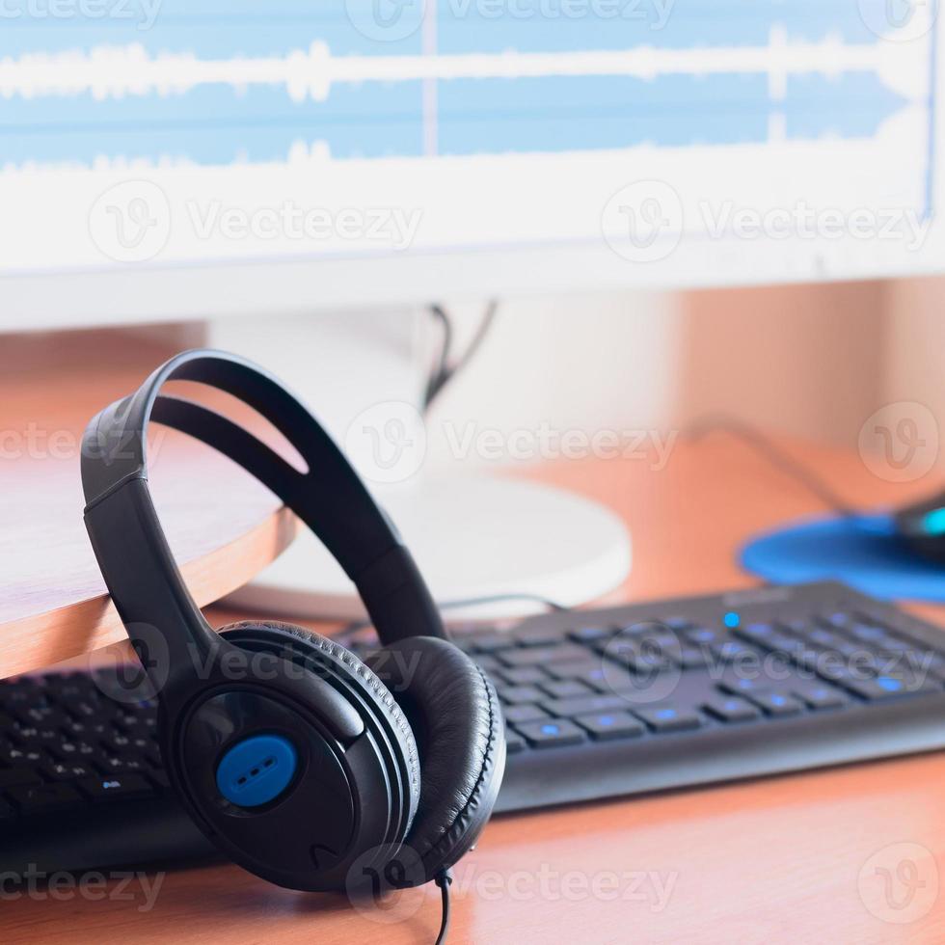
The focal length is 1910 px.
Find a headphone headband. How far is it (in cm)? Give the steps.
Position in the image: (296, 489)
Edge pixels: (82, 445), (432, 599)
Size in pixels = √((432 − 82)² + (599 − 445)²) = 382 px
Actual size ≈ 13.8 cm
Depth = focal length × actual size ÷ size in pixels = 1910 × 13.8 ÷ 382 = 69.0 cm
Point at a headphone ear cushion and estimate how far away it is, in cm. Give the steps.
Position in the image: (446, 742)
Edge pixels: (431, 636), (462, 854)
Size in pixels = √((462 − 431)² + (854 − 636)²) = 220 px
Actual size ≈ 7.3 cm
Depth = focal length × actual size ÷ size in pixels = 1910 × 7.3 ÷ 220 = 63.4 cm
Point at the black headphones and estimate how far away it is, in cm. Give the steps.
Position in the image: (294, 686)
Edge pixels: (144, 385), (418, 882)
Size in pixels = √((418 − 144)² + (882 − 385)²) = 568 px
Actual size ≈ 18.0 cm
Depth = focal length × actual size ÷ size in pixels = 1910 × 18.0 ÷ 568 = 60.5 cm
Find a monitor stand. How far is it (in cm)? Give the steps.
Position in the image: (432, 502)
Edge pixels: (212, 323), (580, 604)
Size in pixels = √((580 − 212)² + (604 − 323)²) = 463 px
Actual size ≈ 24.3 cm
Depth = focal length × actual size ÷ size in pixels = 1910 × 24.3 ÷ 463 = 100.2 cm
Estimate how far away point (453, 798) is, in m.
0.61
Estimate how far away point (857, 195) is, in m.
0.99
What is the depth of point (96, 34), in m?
0.84
